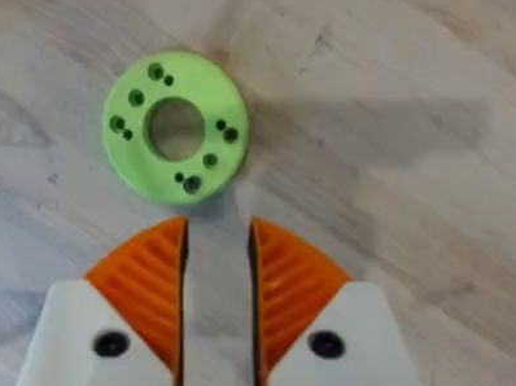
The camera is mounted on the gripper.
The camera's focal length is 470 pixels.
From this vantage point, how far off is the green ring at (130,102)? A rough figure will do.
0.28 metres
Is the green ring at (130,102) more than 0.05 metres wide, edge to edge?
Yes
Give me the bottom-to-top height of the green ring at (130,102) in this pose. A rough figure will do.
0.02 metres
